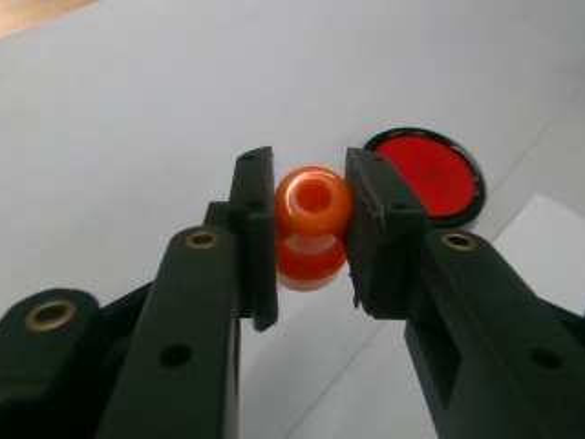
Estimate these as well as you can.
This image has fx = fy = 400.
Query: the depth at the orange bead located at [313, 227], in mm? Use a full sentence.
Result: The range from the camera to the orange bead located at [313, 227] is 102 mm.
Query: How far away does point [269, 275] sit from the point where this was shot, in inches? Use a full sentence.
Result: The distance from the camera to point [269, 275] is 3.4 in.
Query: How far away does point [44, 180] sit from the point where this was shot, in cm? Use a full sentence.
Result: The distance between the lens and point [44, 180] is 19.7 cm.
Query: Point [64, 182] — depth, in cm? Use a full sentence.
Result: Relative to the camera, point [64, 182] sits at a depth of 19.8 cm.
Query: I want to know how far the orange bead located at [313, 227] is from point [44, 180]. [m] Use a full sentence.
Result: Going straight from the orange bead located at [313, 227] to point [44, 180] covers 0.164 m.
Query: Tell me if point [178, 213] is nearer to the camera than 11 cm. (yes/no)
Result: no
